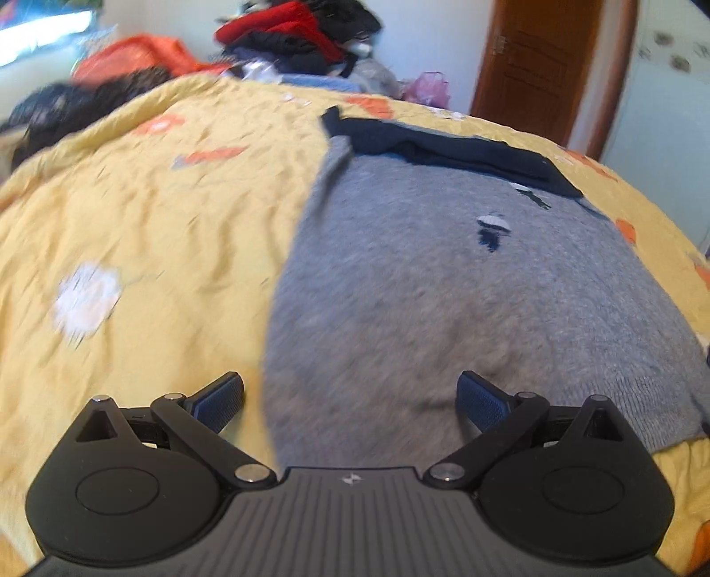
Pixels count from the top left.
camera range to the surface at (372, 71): 159.7 cm
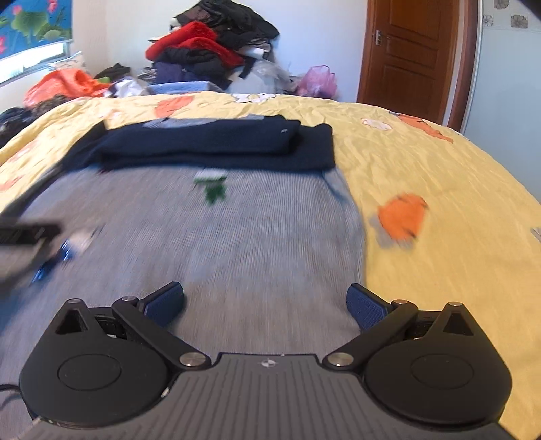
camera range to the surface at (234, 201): 21.5 cm
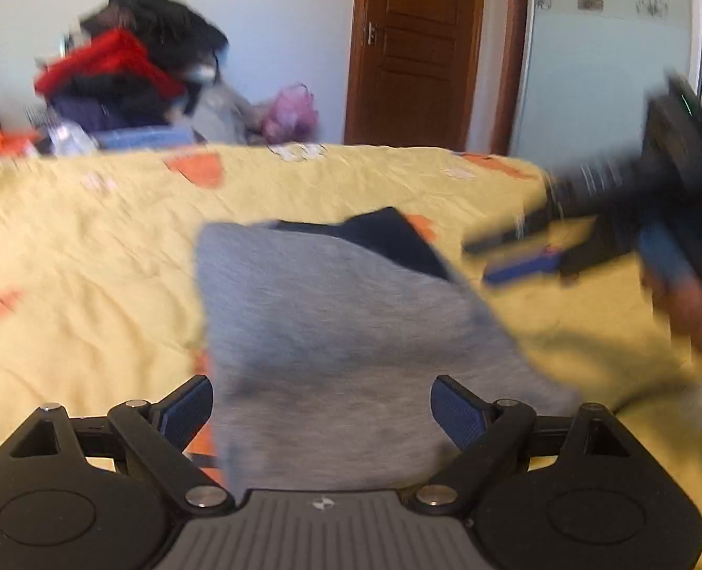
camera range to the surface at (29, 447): 6.3 cm
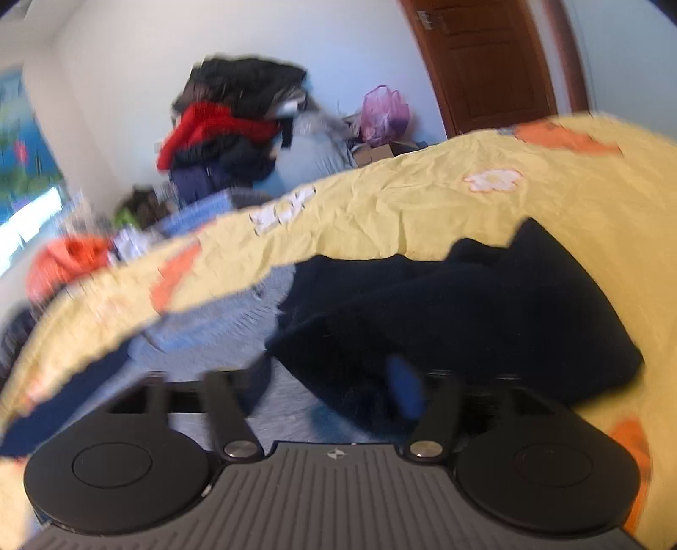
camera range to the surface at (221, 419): 6.6 cm
